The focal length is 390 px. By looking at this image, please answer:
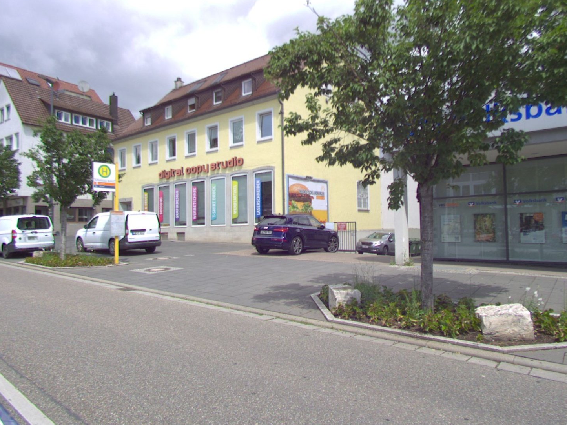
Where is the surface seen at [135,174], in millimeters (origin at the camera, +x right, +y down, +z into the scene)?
(-10576, -2655, 28566)

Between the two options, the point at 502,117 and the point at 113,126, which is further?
the point at 113,126

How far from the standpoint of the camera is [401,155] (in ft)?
20.5

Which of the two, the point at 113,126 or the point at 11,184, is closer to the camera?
the point at 11,184

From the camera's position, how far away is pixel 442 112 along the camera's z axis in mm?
5347

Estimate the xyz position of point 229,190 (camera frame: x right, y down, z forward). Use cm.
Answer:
(-303, -119, 2228)

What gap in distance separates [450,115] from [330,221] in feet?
57.7

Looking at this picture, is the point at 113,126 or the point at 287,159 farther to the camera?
the point at 113,126

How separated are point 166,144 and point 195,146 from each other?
282 cm

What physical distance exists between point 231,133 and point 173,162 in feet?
18.2

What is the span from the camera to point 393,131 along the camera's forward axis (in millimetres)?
5618

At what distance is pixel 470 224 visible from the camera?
39.1 feet

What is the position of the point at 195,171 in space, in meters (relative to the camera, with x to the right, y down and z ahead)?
(-5.39, -2.43, 24.14)

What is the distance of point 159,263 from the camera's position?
1335cm

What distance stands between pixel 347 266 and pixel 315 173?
36.9 feet

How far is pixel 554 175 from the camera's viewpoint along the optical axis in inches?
412

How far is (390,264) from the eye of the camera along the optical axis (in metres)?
11.2

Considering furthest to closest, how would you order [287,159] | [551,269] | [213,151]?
[213,151] > [287,159] > [551,269]

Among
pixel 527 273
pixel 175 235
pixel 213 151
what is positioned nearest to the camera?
pixel 527 273

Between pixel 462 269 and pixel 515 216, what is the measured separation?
2.95m

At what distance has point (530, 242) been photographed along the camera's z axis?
10821 millimetres

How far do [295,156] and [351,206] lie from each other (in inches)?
247

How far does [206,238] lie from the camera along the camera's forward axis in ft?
76.9
